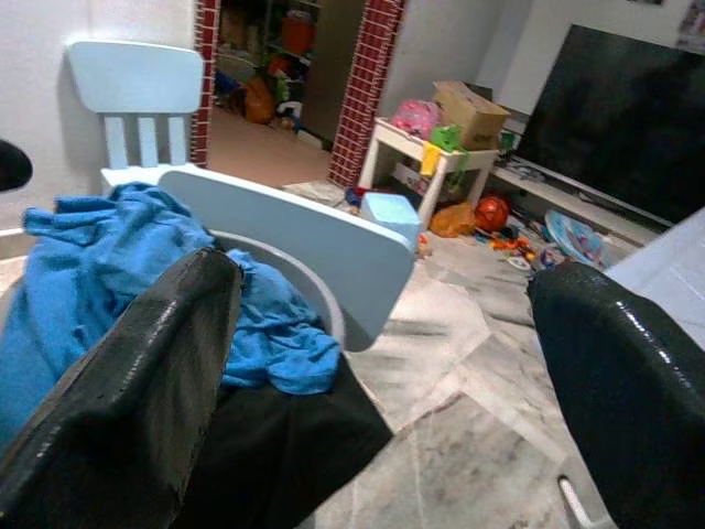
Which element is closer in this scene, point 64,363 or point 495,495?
point 64,363

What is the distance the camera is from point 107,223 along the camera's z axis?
15.92 inches

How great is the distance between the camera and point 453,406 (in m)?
1.262

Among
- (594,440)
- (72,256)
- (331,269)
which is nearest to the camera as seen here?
(594,440)

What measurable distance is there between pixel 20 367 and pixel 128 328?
32.6 centimetres

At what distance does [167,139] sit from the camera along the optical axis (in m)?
1.471

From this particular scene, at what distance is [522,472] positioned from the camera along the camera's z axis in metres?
1.117

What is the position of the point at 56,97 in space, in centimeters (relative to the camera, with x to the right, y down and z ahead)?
(-81.6, -45.5, 124.5)

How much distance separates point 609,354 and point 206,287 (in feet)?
0.228

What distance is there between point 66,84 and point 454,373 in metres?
1.398

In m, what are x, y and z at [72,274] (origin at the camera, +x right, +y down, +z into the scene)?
(-0.241, 0.012, 0.388)

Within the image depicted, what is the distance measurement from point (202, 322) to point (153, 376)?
0.018 meters

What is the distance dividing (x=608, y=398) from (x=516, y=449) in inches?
49.60

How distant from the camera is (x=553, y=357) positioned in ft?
0.308

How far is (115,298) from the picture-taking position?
353mm

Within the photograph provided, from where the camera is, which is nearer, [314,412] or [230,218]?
[314,412]

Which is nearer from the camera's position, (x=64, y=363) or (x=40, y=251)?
(x=64, y=363)

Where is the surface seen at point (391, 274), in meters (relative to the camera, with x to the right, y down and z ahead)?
(0.055, 0.019, 0.600)

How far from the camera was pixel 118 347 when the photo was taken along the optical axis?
2.46 inches

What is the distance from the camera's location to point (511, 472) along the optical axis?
111.0 centimetres

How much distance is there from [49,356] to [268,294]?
0.579 ft

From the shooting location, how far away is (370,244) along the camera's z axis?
0.593 m

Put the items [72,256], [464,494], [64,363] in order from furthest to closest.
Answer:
[464,494]
[72,256]
[64,363]
